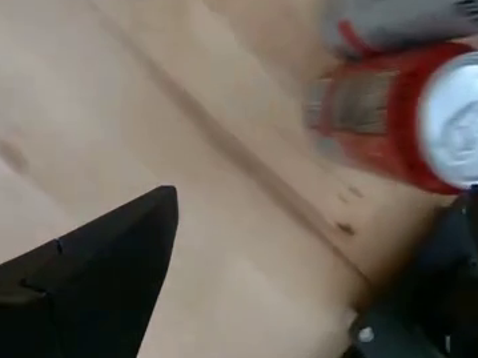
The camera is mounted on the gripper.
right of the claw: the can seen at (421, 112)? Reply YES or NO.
YES.
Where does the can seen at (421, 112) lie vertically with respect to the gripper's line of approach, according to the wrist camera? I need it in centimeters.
0.3 up
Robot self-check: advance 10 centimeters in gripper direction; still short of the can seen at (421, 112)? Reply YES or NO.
NO.
